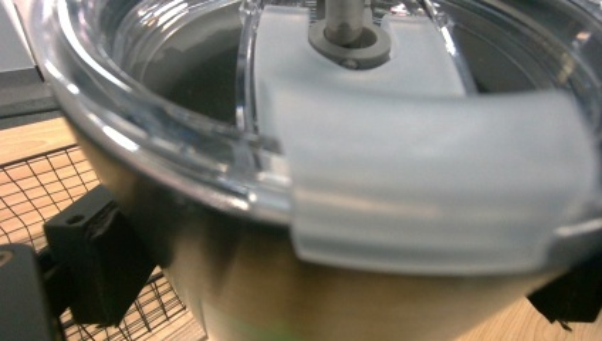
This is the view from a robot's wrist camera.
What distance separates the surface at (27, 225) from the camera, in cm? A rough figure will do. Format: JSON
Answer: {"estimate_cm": 27}
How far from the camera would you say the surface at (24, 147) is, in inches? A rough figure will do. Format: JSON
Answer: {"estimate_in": 13}
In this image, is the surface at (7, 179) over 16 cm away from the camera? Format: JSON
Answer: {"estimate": true}
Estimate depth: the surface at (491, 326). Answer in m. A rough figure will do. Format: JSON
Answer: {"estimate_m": 0.27}
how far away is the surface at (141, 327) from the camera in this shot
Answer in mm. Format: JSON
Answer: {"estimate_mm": 229}
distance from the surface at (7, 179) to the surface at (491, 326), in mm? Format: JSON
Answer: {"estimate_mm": 476}
